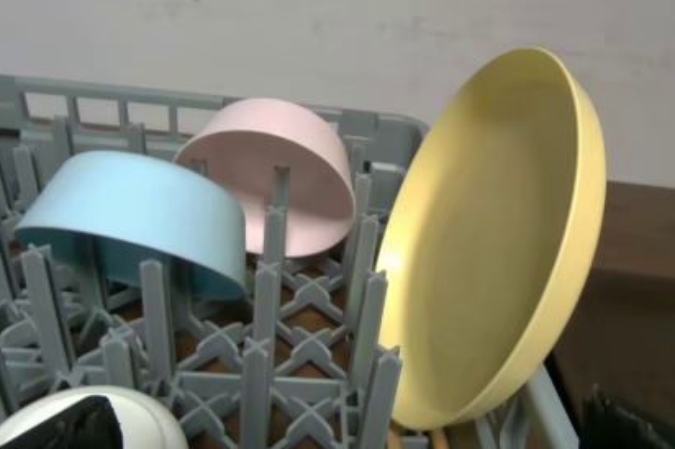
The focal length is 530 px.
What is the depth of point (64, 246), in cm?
29.7
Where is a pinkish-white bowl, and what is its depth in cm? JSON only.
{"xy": [264, 135], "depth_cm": 31.5}
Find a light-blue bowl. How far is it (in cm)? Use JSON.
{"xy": [125, 200], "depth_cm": 23.9}
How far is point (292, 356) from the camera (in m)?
0.305
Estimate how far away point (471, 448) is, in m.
0.242
